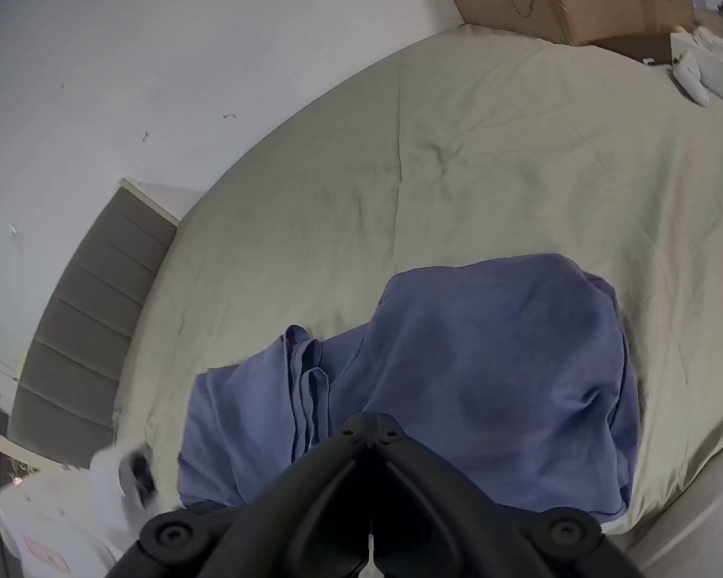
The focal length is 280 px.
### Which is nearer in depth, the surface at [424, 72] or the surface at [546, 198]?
The surface at [546, 198].

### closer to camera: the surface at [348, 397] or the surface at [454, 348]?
The surface at [454, 348].

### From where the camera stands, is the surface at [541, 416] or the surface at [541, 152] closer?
The surface at [541, 416].

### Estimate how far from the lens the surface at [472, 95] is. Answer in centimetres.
35.5 centimetres.

